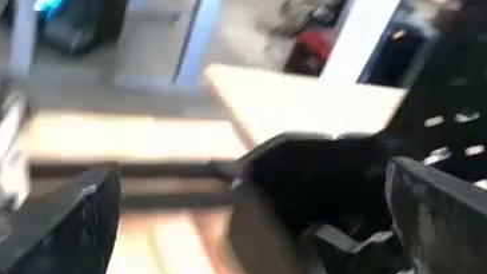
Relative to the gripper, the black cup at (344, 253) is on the right.
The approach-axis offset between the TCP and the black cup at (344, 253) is fifty-nine millimetres.
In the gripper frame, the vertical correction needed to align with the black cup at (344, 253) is sixty-eight millimetres down.
